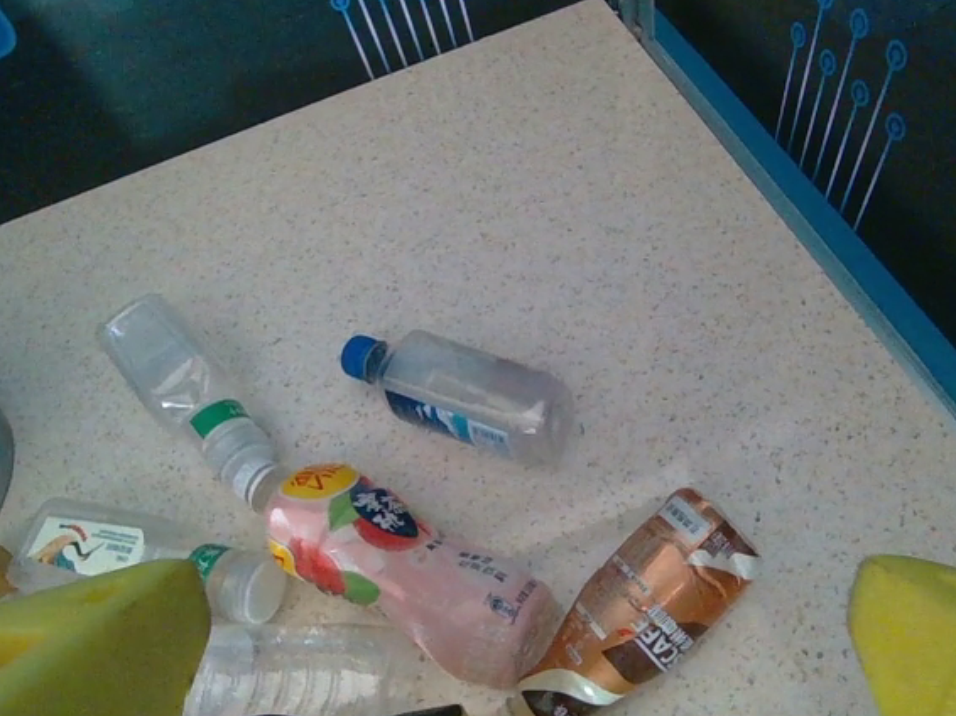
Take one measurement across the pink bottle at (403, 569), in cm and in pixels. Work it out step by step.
Physical span ≈ 19.5 cm
Edge pixels: (261, 480), (541, 655)
Span in pixels = sqrt((541 - 261)^2 + (655 - 480)^2) = 330 px
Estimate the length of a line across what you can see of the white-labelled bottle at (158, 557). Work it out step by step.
Physical span ≈ 16.4 cm
Edge pixels: (35, 521), (283, 594)
Span in pixels = sqrt((283 - 35)^2 + (594 - 521)^2) = 259 px
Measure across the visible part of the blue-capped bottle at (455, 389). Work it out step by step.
Physical span ≈ 5.6 cm
Edge pixels: (441, 433), (470, 348)
Span in pixels = sqrt((470 - 441)^2 + (433 - 348)^2) = 90 px
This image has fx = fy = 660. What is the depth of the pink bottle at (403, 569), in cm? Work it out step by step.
Depth = focal length * physical span / span in pixels = 660 * 19.5 / 330 = 39.0 cm
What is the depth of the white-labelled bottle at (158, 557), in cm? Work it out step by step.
Depth = focal length * physical span / span in pixels = 660 * 16.4 / 259 = 41.8 cm
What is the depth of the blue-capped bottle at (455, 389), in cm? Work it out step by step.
Depth = focal length * physical span / span in pixels = 660 * 5.6 / 90 = 41.1 cm
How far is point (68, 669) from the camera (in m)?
0.066
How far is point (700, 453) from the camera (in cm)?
41.1
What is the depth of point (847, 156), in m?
0.461
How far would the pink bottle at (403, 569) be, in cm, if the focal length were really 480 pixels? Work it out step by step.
Depth = focal length * physical span / span in pixels = 480 * 19.5 / 330 = 28.4 cm
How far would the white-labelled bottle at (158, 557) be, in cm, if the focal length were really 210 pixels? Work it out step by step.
Depth = focal length * physical span / span in pixels = 210 * 16.4 / 259 = 13.3 cm
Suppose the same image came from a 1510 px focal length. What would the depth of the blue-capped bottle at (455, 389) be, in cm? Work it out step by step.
Depth = focal length * physical span / span in pixels = 1510 * 5.6 / 90 = 94.0 cm
